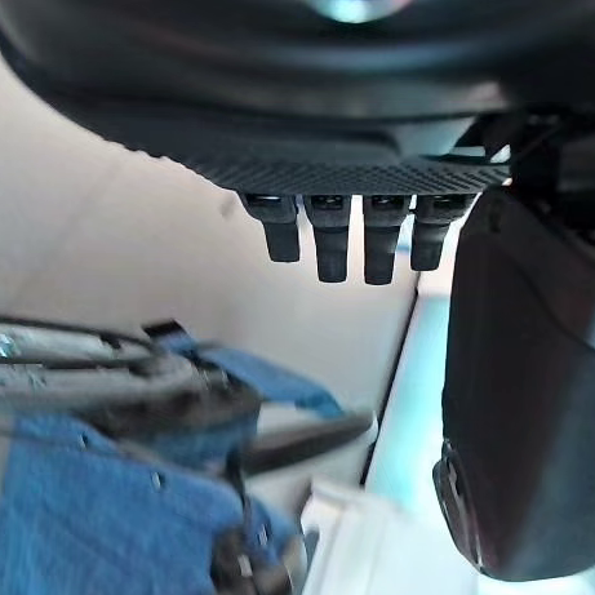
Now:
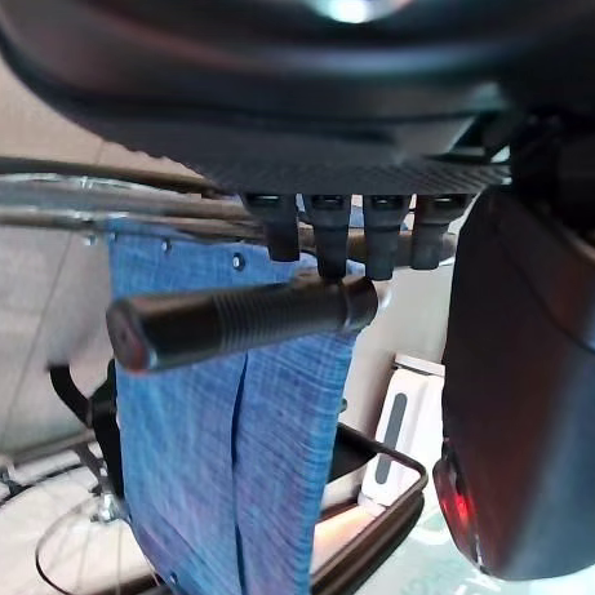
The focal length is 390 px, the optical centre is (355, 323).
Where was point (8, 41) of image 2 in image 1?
on the gripper
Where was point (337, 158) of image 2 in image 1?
on the gripper
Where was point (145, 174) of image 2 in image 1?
[68, 366]
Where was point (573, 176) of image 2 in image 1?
on the gripper
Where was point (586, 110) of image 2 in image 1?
on the gripper
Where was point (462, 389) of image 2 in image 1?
on the gripper
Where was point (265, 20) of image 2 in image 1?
on the gripper
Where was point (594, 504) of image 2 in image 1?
on the gripper
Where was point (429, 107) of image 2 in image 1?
on the gripper
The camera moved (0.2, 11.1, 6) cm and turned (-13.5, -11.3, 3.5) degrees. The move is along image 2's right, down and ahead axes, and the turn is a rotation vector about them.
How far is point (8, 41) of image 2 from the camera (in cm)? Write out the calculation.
Same point in image 1: it moves with the camera, so can't triangulate
Depth: about 4.8 cm
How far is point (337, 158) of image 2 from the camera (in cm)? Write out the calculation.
Same point in image 1: it moves with the camera, so can't triangulate
Depth: about 6.6 cm
